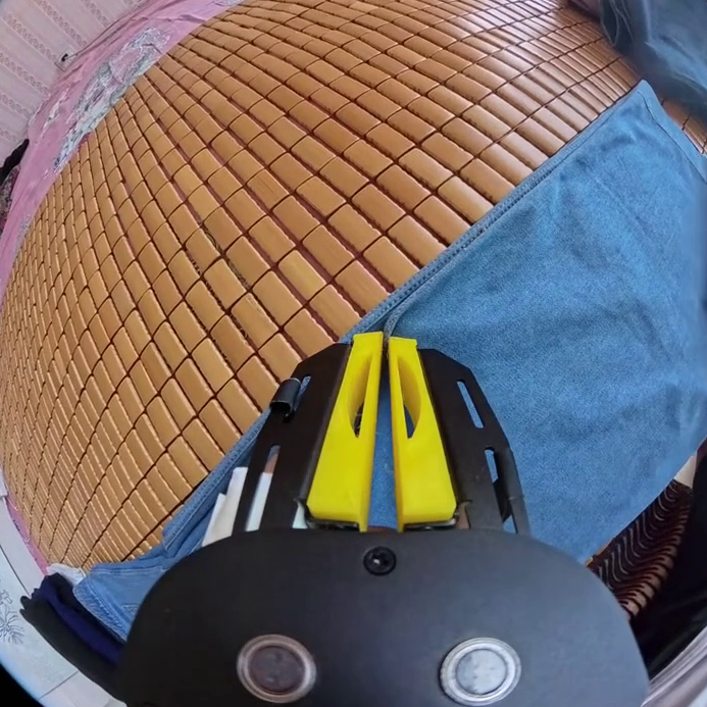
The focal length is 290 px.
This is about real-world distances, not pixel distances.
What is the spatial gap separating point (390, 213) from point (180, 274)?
0.153 metres

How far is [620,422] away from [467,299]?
0.389 ft

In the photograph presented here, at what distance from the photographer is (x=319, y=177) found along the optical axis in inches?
6.72

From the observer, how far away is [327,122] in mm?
172

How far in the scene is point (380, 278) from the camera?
0.519 ft

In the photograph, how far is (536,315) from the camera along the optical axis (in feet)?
0.420

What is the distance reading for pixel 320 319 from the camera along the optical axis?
16.3 centimetres

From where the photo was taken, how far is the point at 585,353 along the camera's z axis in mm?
124

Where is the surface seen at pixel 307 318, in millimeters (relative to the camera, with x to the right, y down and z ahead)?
(-27, -20, 165)

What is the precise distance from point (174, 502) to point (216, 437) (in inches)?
2.69

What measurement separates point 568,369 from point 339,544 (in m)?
0.142

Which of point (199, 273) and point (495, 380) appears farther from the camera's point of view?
point (199, 273)

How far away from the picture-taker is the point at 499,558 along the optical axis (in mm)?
44

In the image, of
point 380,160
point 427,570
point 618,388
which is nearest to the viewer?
point 427,570

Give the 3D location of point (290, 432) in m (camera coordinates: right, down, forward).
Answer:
(-0.019, 0.023, 0.082)

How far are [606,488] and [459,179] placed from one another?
8.31 inches

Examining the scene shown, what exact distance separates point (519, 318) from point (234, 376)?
16.7 centimetres

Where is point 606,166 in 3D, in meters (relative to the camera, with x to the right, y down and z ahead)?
(0.177, -0.133, 0.124)

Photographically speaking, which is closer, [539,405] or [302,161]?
[539,405]

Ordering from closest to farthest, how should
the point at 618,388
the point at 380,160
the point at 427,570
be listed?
1. the point at 427,570
2. the point at 618,388
3. the point at 380,160

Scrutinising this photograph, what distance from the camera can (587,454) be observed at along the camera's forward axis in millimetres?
120

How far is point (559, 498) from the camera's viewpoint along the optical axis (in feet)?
0.397

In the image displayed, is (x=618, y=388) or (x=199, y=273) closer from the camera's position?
(x=618, y=388)
